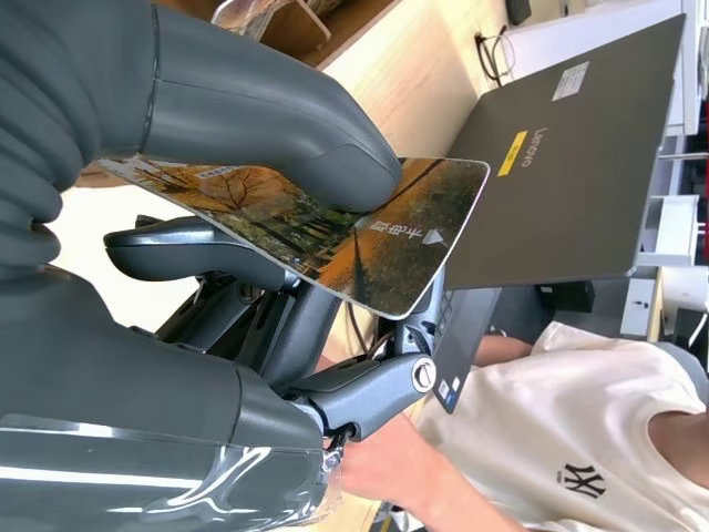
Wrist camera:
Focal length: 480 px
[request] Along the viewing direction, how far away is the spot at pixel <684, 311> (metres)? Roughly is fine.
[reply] 3.24 metres
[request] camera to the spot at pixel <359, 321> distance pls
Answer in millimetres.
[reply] 494 millimetres
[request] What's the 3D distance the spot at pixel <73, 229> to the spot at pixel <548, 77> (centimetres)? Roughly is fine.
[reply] 54 centimetres
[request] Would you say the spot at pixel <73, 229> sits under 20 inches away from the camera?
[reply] yes
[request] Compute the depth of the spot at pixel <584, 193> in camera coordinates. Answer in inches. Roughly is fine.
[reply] 15 inches
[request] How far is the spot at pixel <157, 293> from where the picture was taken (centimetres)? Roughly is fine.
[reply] 32 centimetres
